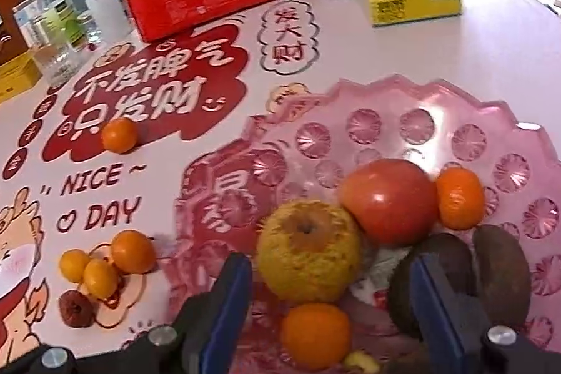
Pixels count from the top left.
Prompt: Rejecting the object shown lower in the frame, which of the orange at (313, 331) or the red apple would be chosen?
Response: the red apple

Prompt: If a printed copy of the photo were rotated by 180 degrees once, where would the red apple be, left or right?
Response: left

